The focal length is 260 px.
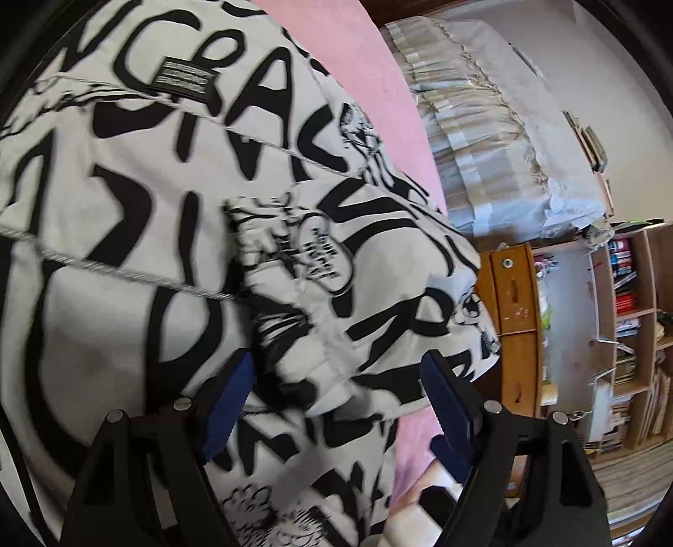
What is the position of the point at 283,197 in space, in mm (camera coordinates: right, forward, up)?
(-28, 130, 46)

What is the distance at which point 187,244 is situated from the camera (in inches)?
3.52

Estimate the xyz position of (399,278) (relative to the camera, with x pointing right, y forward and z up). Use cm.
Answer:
(3.7, 14.6, 0.4)

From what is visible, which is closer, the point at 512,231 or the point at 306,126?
the point at 306,126

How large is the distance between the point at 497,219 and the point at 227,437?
40.52 inches

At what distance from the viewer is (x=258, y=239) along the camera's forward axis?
0.108 m

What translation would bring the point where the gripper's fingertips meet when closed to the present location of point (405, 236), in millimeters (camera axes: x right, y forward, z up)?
(45, 28, 66)

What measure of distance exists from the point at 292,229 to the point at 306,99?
0.116 metres

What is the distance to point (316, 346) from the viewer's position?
0.362 feet

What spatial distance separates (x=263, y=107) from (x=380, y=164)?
129mm

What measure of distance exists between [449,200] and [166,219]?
3.263ft

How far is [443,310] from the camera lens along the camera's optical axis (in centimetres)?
16.0

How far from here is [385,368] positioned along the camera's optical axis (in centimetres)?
14.4

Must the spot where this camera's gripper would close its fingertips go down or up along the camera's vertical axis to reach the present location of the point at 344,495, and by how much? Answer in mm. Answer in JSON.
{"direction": "down", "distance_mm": 97}

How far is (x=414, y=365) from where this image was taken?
148mm

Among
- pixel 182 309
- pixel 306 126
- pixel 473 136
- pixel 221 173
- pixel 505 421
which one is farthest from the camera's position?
pixel 473 136

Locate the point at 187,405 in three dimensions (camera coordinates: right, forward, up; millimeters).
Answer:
(-50, 70, -41)

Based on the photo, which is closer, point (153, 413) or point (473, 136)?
point (153, 413)

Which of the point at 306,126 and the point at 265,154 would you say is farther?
the point at 306,126

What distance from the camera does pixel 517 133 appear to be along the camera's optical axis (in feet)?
2.368

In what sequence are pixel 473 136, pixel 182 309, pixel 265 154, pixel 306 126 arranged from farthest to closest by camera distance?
pixel 473 136, pixel 306 126, pixel 265 154, pixel 182 309

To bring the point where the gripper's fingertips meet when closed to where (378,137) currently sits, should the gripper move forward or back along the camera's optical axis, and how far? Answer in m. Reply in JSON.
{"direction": "forward", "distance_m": 0.105}

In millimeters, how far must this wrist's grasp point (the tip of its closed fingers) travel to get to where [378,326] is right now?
31

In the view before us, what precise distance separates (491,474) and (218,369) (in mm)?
100

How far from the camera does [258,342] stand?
10.0 centimetres

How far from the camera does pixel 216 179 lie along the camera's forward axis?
102 millimetres

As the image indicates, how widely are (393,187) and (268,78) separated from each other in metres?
0.151
